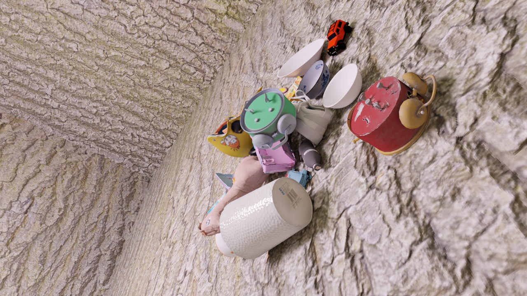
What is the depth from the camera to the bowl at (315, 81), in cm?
99.4
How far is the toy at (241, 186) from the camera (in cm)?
94.9
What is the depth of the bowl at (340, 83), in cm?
82.6
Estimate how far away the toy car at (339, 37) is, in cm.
102.0
